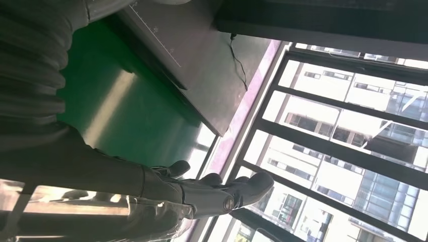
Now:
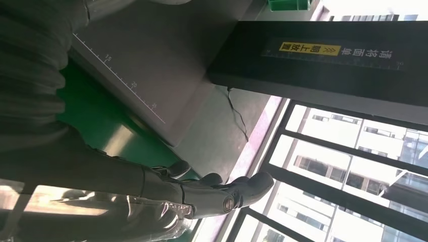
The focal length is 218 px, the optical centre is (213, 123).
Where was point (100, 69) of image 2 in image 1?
[128, 12]
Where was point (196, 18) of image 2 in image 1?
out of view
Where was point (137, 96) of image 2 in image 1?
[158, 40]
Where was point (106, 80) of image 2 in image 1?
[133, 24]
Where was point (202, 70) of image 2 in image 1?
[210, 18]
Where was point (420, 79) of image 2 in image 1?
[403, 20]
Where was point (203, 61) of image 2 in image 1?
[211, 8]
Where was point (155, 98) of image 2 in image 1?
[172, 43]
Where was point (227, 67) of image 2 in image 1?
[233, 14]
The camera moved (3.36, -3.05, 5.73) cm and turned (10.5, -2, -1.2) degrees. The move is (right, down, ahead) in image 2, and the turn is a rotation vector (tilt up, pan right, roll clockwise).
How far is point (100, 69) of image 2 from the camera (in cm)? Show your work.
Match in image 1: (128, 12)
Lens distortion: small
Without the rotation = (128, 12) rotated by (-10.5, 2, 1.2) degrees = (144, 58)
Disparity in x = 144 - 100 = 44 px
Pixels from centre = 144 - 213 = -69 px
Depth = (focal length · move right - pixels from centre · move ahead) / disparity = (218 · 3.36 - (-69) · 5.73) / 44 = (732.48 - (-395.37)) / 44 = 1127.85 / 44 = 25.6 cm
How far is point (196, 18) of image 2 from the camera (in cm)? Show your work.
Match in image 1: out of view, so can't triangulate
Depth by eye ≈ 35.5 cm
